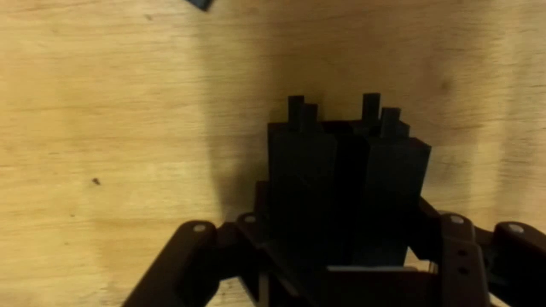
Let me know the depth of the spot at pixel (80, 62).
about 0.158 meters
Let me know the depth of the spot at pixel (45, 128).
about 0.168 meters
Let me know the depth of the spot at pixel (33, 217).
about 0.184 meters
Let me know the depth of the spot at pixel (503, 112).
about 0.171 meters
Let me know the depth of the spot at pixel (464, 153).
about 0.178 meters
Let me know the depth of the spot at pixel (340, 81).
about 0.164 meters
